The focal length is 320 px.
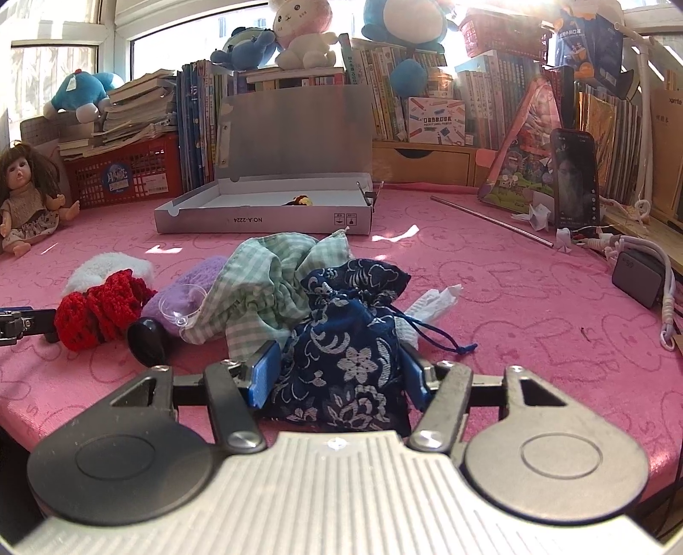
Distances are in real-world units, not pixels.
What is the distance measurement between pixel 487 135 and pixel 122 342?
690mm

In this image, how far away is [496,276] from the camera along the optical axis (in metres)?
0.285

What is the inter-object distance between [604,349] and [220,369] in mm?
260

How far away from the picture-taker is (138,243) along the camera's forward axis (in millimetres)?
374

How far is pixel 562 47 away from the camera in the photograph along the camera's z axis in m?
0.500

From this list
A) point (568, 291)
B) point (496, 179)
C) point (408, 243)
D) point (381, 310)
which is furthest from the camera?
point (496, 179)

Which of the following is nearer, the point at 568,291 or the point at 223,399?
the point at 223,399

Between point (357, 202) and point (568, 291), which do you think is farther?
point (357, 202)

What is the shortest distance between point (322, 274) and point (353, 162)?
45.0 centimetres

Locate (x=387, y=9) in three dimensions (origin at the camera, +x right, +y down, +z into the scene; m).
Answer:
(0.103, -0.551, 0.492)

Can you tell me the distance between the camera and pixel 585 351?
0.179m

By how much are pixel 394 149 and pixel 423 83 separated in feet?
0.513

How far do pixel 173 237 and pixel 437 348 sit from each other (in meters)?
0.357

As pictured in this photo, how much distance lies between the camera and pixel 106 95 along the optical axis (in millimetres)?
510

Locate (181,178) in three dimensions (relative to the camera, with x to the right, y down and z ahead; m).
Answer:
(-0.343, -0.205, 0.615)

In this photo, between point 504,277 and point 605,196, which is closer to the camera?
point 504,277

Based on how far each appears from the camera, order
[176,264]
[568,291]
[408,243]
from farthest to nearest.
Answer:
[408,243] → [176,264] → [568,291]

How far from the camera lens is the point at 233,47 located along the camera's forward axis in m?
0.555

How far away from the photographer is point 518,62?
500mm

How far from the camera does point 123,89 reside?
0.505m

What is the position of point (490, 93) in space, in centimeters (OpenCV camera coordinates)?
(31.6, -37.2, 52.9)

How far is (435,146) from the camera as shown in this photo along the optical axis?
0.577 meters

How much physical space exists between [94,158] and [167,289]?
68.7 cm
